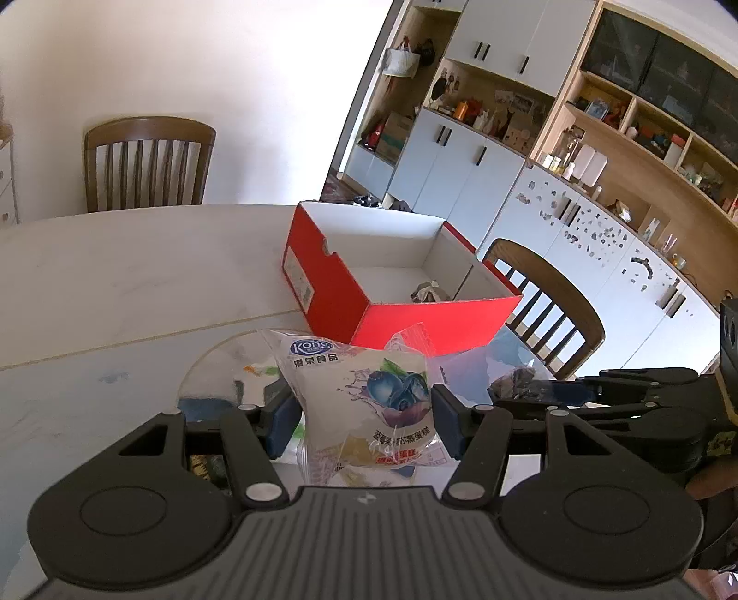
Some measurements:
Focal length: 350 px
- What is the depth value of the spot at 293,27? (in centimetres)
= 85.5
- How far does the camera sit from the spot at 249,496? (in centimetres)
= 5.9
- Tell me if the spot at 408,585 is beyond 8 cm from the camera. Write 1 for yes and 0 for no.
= 0
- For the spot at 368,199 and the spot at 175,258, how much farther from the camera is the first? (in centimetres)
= 229.5
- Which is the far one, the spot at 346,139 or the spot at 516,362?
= spot at 346,139
